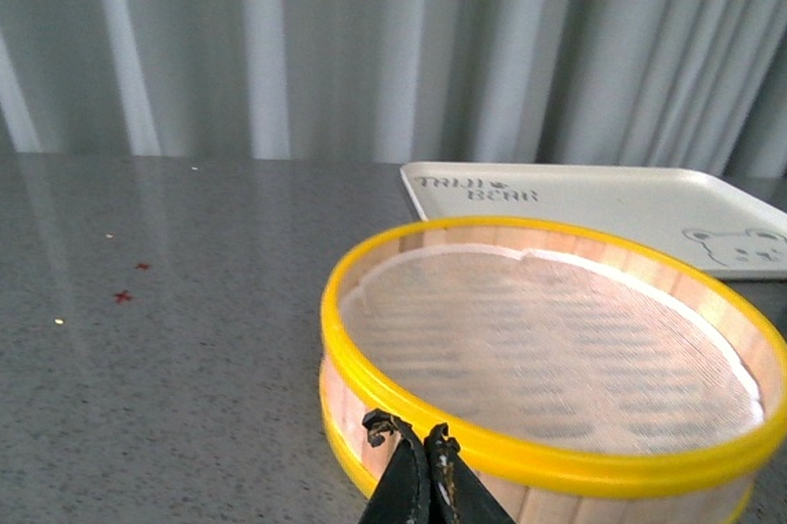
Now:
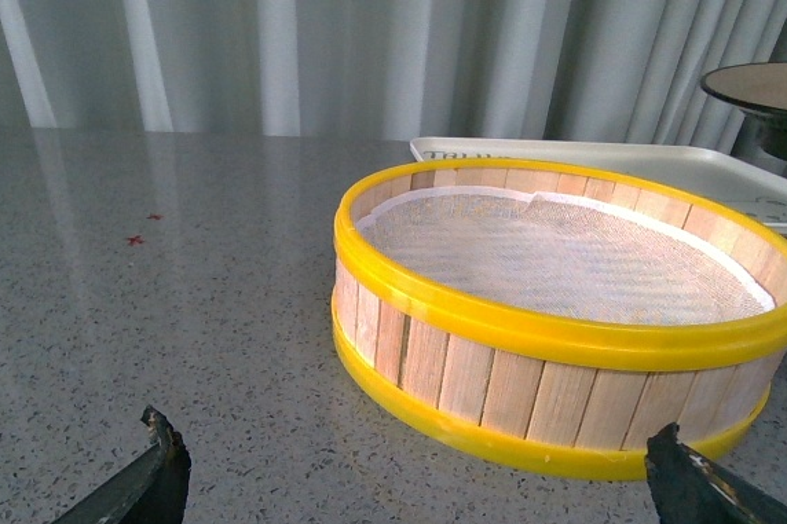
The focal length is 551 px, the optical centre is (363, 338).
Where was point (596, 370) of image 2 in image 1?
[579, 497]
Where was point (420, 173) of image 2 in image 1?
[409, 236]
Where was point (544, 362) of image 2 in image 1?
[528, 487]
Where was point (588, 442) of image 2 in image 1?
out of view
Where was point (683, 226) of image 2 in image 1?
[671, 292]
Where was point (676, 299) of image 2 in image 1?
[663, 375]
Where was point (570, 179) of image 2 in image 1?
[559, 237]
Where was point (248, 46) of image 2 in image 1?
[236, 70]
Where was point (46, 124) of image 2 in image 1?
[30, 148]
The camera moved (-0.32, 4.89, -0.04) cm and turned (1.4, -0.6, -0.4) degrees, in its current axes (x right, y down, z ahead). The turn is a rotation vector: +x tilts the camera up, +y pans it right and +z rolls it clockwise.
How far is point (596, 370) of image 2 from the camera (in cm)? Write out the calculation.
Same point in image 1: (579, 497)
Lens distortion: small
Corrected for the turn = (579, 497) rotated by (-1.4, 0.6, 0.4) degrees = (586, 514)
Parallax in y = 514 - 370 = 144 px
Pixels from centre = 514 - 338 = 176 px
Depth = (focal length × move down - pixels from centre × move ahead) / parallax = (551 × 4.89 - 176 × (-0.04)) / 144 = (2694.39 - (-7.04)) / 144 = 2701.43 / 144 = 18.8 cm
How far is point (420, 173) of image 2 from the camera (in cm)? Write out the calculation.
Same point in image 1: (409, 236)
Lens distortion: small
Corrected for the turn = (409, 236) rotated by (-1.4, 0.6, 0.4) degrees = (415, 250)
Parallax in y = 250 - 173 = 77 px
Pixels from centre = 250 - 338 = -88 px
Depth = (focal length × move down - pixels from centre × move ahead) / parallax = (551 × 4.89 - (-88) × (-0.04)) / 77 = (2694.39 - 3.52) / 77 = 2690.87 / 77 = 34.9 cm
